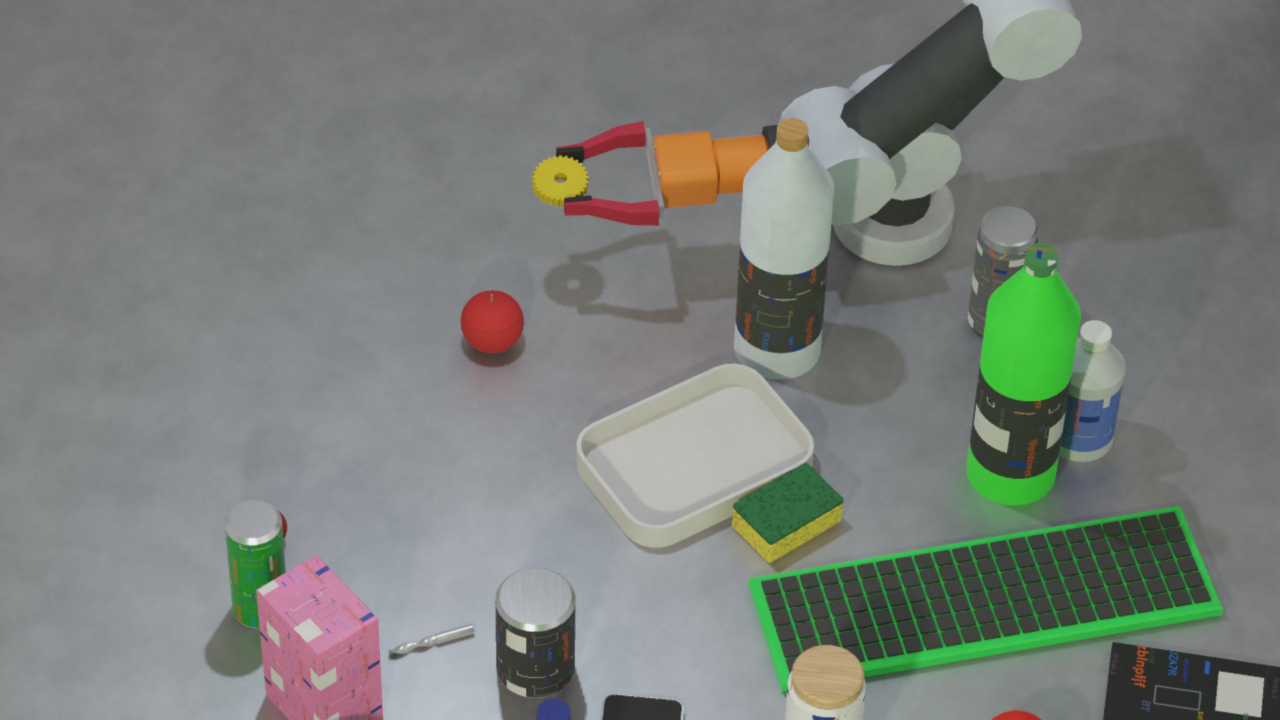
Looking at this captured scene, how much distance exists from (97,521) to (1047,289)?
0.943m

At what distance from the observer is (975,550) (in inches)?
144.47

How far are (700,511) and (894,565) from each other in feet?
0.636

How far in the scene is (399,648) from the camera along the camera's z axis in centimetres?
358.9

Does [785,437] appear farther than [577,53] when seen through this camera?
No

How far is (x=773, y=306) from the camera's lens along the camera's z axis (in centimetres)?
375.3

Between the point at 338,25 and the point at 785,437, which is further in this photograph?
the point at 338,25

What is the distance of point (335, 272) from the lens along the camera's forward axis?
3.919 m

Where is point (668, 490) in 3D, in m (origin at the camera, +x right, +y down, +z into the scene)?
(0.028, 0.128, 3.730)

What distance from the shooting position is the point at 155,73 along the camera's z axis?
4108 mm

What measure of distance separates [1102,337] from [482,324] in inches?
24.33

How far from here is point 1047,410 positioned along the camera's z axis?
3.631 m

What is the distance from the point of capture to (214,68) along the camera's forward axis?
411.5 centimetres

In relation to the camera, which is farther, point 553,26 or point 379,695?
point 553,26

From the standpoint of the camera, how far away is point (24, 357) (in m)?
3.832

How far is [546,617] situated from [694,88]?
2.718ft

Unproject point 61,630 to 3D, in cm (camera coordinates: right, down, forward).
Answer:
(-54.7, 25.6, 360.4)
